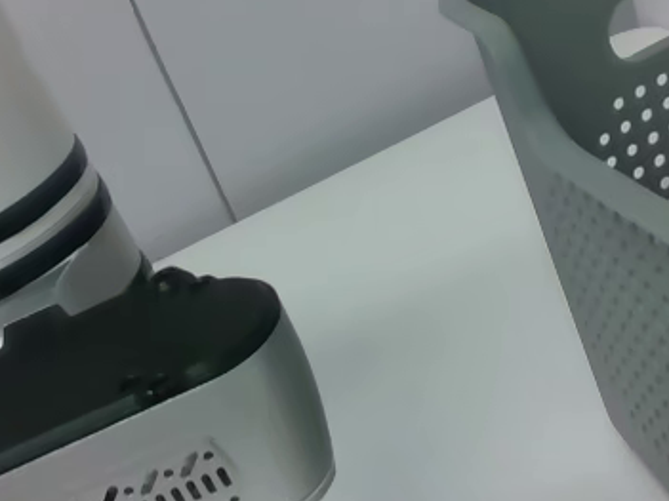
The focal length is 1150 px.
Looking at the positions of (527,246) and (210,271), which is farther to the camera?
(210,271)

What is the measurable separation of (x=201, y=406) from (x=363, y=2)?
1.985ft

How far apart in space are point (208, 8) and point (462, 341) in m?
0.326

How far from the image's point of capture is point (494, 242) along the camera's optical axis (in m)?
0.638

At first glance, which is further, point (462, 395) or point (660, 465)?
point (462, 395)

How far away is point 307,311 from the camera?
652mm

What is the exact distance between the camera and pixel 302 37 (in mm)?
801

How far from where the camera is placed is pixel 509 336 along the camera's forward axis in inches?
21.98

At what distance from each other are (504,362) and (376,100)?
13.25 inches

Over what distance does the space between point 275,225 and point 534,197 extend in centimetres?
37.1

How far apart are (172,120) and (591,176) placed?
1.643ft

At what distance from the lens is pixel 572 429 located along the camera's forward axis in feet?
1.588

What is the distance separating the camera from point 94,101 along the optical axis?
77.2 centimetres

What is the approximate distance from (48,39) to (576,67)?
41.5 centimetres

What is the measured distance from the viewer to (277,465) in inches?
9.77

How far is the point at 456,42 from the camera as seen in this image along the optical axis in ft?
2.742

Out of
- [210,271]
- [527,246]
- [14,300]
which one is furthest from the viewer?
[210,271]

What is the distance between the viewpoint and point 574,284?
414 mm

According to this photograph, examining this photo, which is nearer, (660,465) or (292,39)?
(660,465)

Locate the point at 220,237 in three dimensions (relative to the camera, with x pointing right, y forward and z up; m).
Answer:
(-0.078, 0.784, 0.009)

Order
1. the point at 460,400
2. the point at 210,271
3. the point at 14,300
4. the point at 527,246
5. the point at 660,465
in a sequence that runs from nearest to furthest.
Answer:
the point at 14,300, the point at 660,465, the point at 460,400, the point at 527,246, the point at 210,271

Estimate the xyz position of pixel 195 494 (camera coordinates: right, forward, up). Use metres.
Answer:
(-0.030, 0.247, -0.053)

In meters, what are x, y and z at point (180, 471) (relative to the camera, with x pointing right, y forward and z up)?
(-0.033, 0.244, -0.047)
